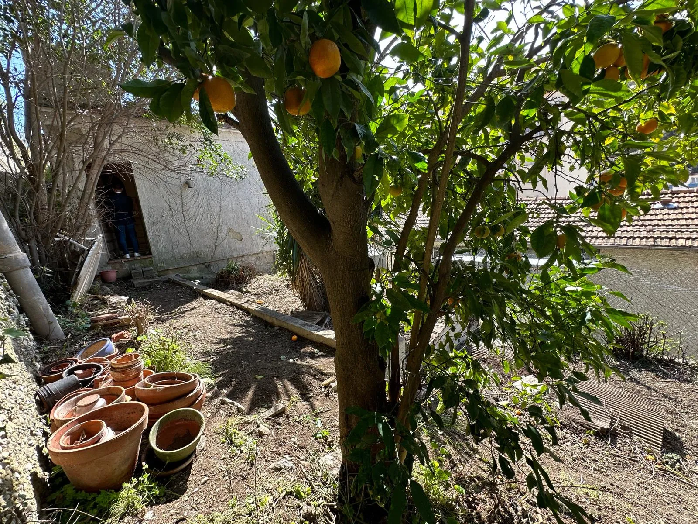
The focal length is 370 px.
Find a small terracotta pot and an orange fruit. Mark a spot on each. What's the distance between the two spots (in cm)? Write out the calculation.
Small terracotta pot: at (104, 453), depth ≈ 143.4 cm
Orange fruit: at (218, 94), depth ≈ 72.7 cm
Difference in the image plane ≈ 128.3 cm
Depth difference = 143.4 - 72.7 = 70.7 cm
Straight-line distance = √(difference in the image plane² + depth difference²) = √(128.3² + 70.7²) = 146.5 cm
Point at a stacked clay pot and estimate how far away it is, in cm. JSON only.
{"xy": [169, 393], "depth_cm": 180.8}
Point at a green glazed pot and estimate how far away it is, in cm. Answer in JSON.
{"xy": [176, 434], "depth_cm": 173.4}
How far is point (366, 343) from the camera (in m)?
1.12
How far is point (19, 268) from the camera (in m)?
2.41
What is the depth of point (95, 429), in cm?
156.1
